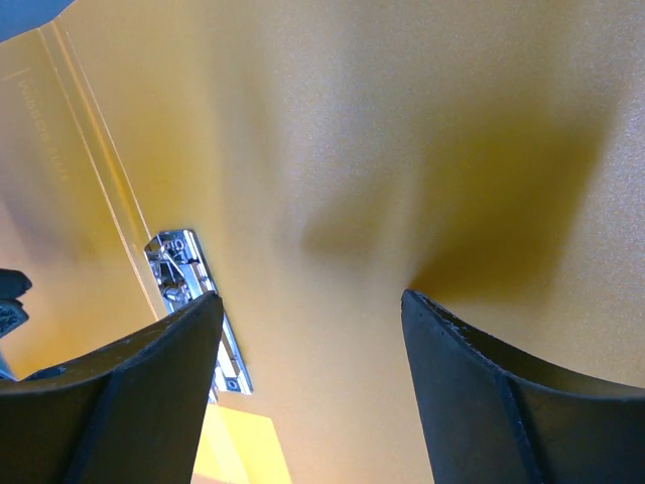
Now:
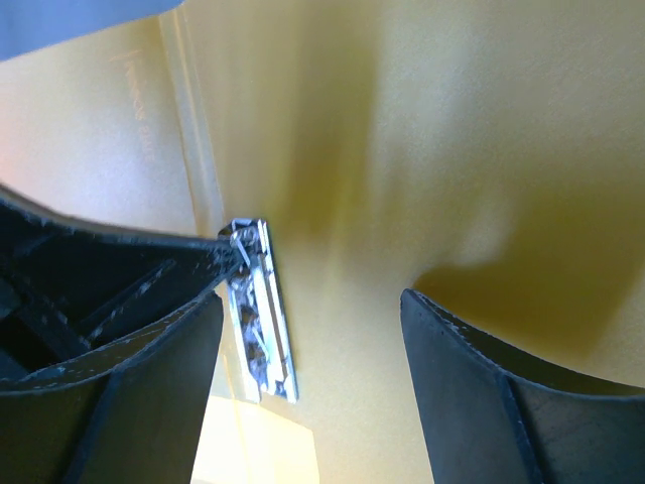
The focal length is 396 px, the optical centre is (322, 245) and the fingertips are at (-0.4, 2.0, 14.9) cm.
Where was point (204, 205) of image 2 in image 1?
[125, 222]
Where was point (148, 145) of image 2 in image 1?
[61, 166]
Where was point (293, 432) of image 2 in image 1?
[252, 422]
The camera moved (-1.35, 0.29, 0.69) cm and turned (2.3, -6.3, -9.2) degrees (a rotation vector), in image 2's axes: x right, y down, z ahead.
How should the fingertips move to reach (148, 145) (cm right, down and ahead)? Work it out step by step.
In image 1: (61, 166)
Lens distortion: small, but there's too little parallax to triangulate reliably
Estimated depth ≈ 23.4 cm
Right of the camera = (x − centre x) × depth ÷ focal length = (148 − 322) × 23.4 ÷ 396 = -10.3 cm
Down from the camera = (y − centre y) × depth ÷ focal length = (145 − 245) × 23.4 ÷ 396 = -5.9 cm
From the fingertips = (right, down, depth) − fingertips = (-10.3, -5.9, 23.4) − (-0.4, 2.0, 14.9) = (-9.9, -7.9, 8.5) cm
Would closing now pinch that exact spot? no
